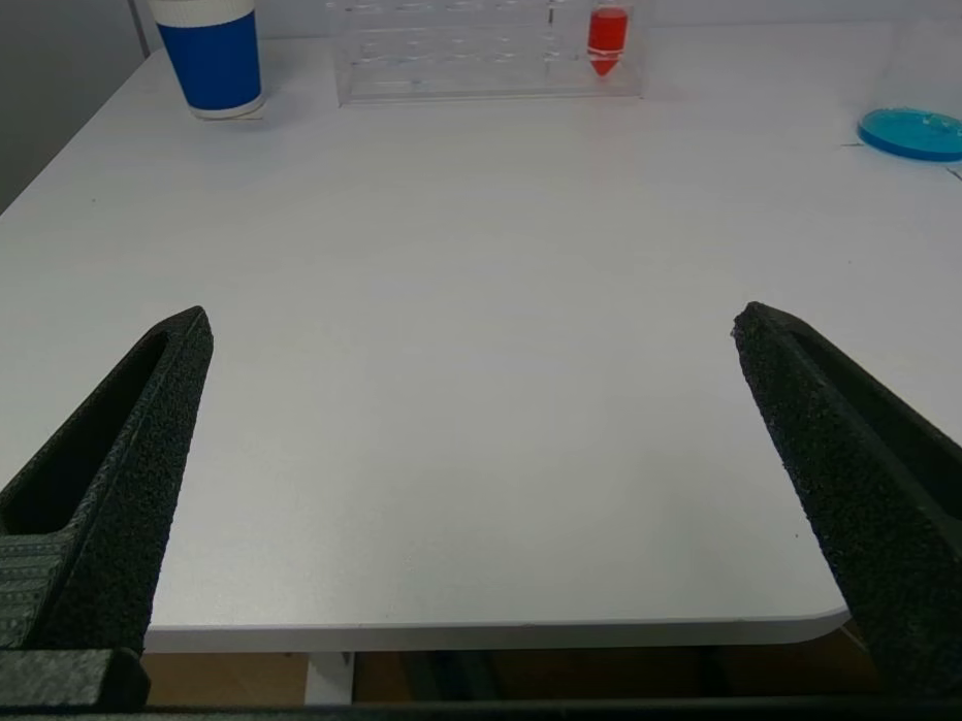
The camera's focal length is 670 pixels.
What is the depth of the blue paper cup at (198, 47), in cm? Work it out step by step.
Actual size ≈ 6.4 cm
Edge pixels: (167, 50), (256, 42)
Size in the image = √((256 − 167)² + (50 − 42)²) = 89 px
Distance = focal length × actual size ÷ size in the image = 670 × 6.4 ÷ 89 = 48.2 cm
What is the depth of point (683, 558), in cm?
22.7
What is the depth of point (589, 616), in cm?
21.3
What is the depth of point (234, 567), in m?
0.231
